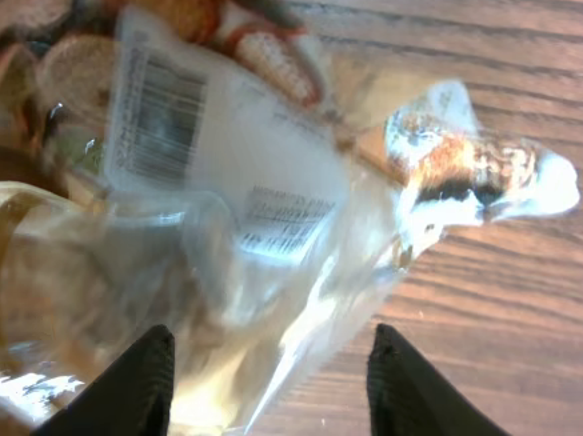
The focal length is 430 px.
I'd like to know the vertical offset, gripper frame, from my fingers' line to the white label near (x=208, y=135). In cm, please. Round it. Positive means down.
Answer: -3
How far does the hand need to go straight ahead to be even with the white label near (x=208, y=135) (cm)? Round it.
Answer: 6
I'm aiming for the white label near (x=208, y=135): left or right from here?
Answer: left
